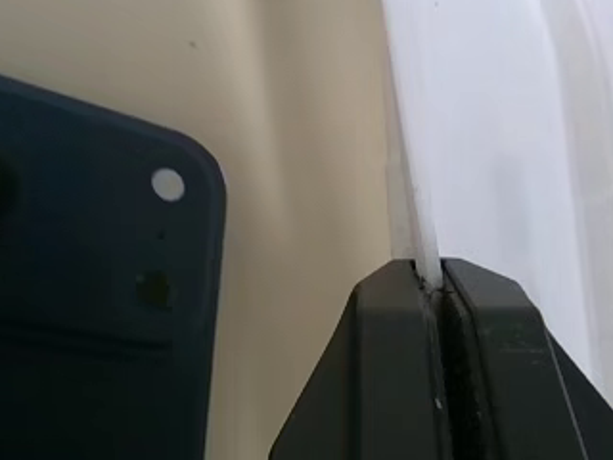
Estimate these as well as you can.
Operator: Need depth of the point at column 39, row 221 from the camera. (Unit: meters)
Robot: 0.128 m
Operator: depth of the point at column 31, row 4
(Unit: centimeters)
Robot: 14.9 cm
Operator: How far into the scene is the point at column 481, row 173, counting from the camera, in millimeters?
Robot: 141 mm
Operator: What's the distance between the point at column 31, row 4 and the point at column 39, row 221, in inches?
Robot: 1.9 in
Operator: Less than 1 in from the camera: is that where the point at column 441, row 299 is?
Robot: No
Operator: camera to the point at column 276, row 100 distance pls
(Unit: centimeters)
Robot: 17.0 cm
